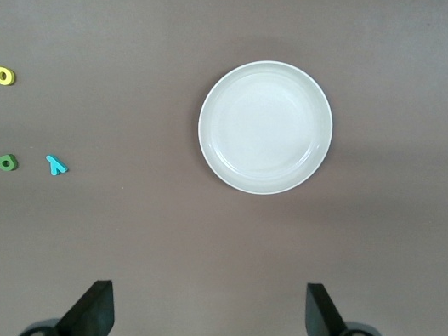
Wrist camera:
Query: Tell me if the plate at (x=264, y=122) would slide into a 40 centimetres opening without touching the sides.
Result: yes
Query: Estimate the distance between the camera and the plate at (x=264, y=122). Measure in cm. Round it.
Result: 50
